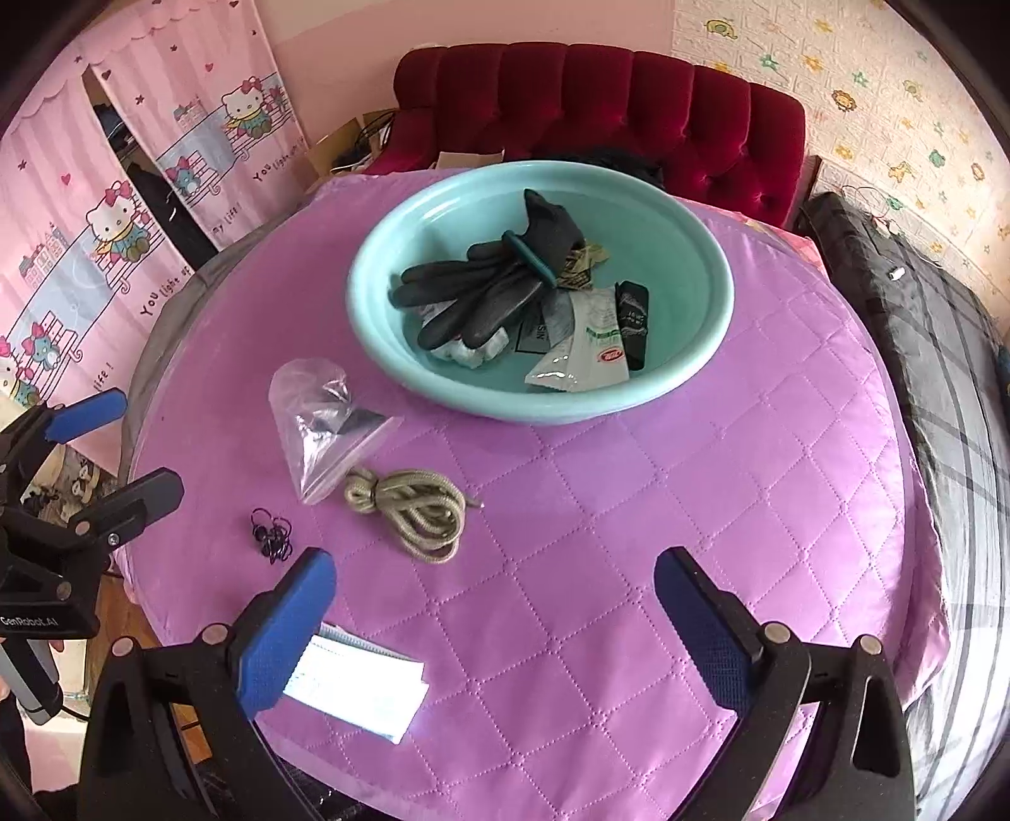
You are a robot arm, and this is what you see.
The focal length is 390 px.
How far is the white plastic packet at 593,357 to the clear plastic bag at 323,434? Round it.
approx. 0.20 m
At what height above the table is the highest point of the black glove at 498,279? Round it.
approx. 0.10 m
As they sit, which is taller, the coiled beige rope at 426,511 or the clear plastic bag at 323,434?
the clear plastic bag
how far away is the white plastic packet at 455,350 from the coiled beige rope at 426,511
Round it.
approx. 0.12 m
